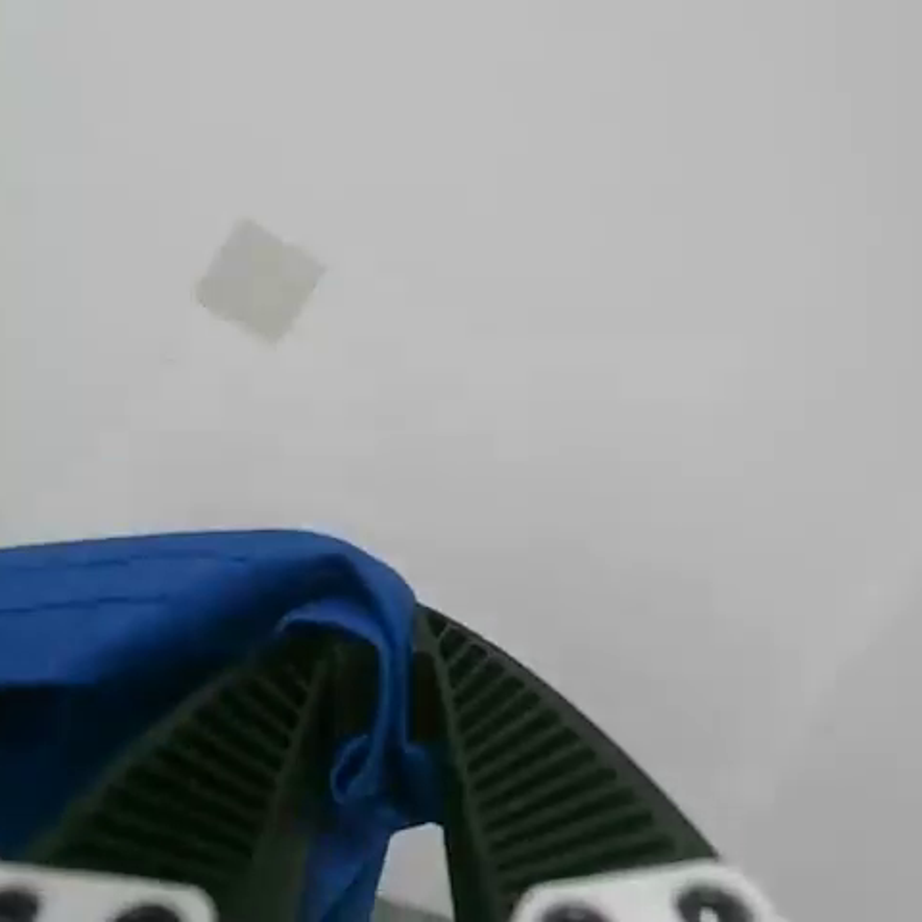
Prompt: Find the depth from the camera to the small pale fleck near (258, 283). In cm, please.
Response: 54.1 cm

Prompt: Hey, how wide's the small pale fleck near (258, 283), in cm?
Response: 5.9 cm

